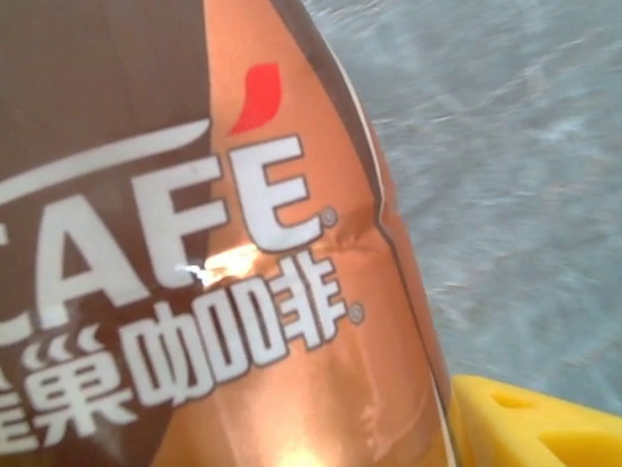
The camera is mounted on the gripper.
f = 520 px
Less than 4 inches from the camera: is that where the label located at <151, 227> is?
yes
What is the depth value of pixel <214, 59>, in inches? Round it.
2 inches
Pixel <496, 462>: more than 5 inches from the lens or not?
no
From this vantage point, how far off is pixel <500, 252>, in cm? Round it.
22 centimeters
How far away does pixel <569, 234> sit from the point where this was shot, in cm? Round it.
24 centimeters
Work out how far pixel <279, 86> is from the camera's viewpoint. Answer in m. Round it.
0.05 meters
